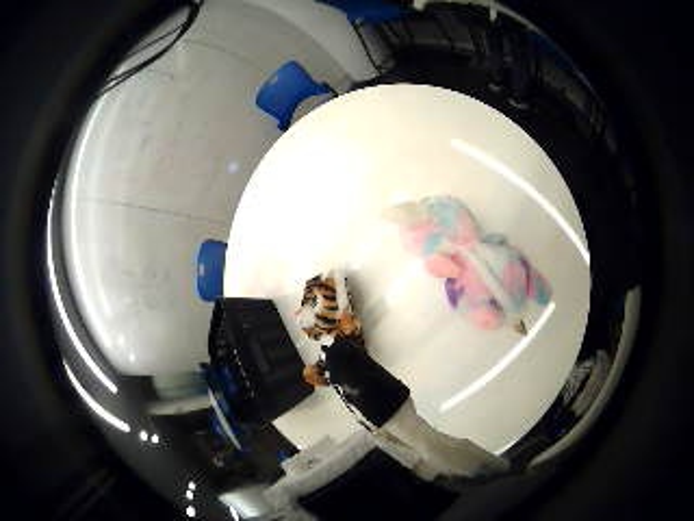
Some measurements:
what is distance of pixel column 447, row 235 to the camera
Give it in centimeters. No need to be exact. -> Around 12 centimeters.
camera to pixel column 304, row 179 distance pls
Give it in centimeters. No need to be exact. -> Roughly 36 centimeters.
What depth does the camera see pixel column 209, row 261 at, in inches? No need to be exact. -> Maybe 34 inches.
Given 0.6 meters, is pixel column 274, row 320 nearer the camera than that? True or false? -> true
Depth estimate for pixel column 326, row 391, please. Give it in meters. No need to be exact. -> 0.27 meters or so.
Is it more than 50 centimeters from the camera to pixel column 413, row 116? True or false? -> false
